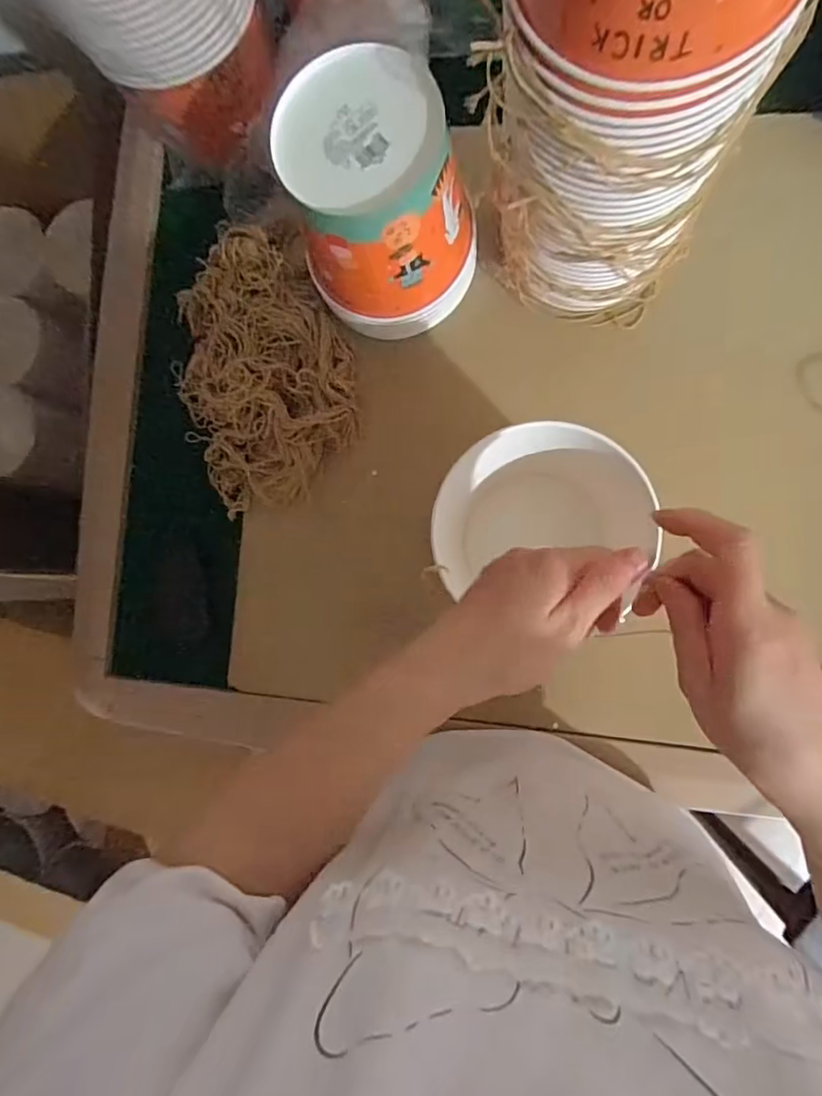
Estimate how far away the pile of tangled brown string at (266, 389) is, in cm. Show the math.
Edge pixels: (218, 235), (308, 486)
Physical span: about 26.8 cm
Span in the image = sqrt((308 - 218)^2 + (486 - 235)^2) = 267 px
Focal length: about 570 px
Depth = focal length * physical span / span in the image = 570 * 26.8 / 267 = 57.2 cm
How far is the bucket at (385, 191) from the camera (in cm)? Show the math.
Edge pixels: (334, 48), (412, 336)
Physical span: about 25.9 cm
Span in the image = sqrt((412 - 334)^2 + (336 - 48)^2) = 298 px
Depth = focal length * physical span / span in the image = 570 * 25.9 / 298 = 49.5 cm
